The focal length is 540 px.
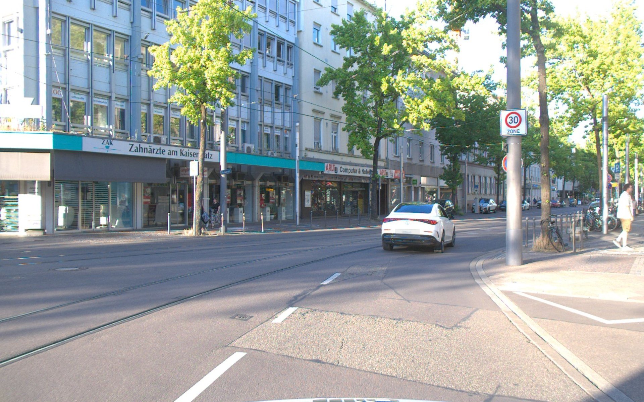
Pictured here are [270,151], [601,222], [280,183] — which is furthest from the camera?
[280,183]

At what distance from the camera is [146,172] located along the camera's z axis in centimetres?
2496

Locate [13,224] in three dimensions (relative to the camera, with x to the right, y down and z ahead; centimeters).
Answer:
(-1619, 133, 2797)

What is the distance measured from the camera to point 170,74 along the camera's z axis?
23.1m

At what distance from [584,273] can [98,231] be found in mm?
20981

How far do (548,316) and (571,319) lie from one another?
29 centimetres

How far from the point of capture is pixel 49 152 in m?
22.3

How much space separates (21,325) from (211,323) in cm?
224

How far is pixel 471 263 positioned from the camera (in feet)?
44.9

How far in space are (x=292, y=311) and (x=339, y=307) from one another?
2.46 feet

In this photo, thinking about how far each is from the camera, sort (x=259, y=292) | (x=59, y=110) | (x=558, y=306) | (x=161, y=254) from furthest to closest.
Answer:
(x=59, y=110)
(x=161, y=254)
(x=259, y=292)
(x=558, y=306)

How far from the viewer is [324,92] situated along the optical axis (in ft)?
138

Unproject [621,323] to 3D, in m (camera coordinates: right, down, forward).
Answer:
(3.87, 1.57, 7.13)

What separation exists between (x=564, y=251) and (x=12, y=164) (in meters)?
19.8

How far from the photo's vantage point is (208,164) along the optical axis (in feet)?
101

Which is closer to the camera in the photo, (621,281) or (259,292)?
(259,292)

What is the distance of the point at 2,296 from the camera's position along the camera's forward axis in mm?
8329

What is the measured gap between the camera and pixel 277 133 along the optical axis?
38.0m

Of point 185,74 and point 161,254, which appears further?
point 185,74

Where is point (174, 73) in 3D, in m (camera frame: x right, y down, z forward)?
(-6.88, -5.32, 24.35)

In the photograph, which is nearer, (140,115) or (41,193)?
(41,193)

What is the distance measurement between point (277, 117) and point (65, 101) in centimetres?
1600

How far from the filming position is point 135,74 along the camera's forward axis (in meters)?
27.1
